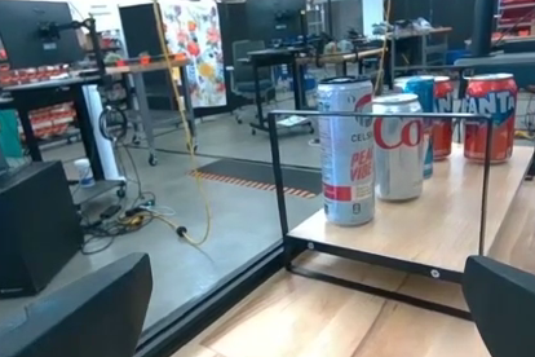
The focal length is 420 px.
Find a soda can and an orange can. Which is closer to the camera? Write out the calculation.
Soda can: at (343, 92), depth ≈ 41.3 cm
Orange can: at (493, 87), depth ≈ 57.3 cm
Compare the depths: 41.3 < 57.3
Answer: soda can
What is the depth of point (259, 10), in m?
4.32
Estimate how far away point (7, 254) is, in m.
1.85
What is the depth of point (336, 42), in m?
4.27
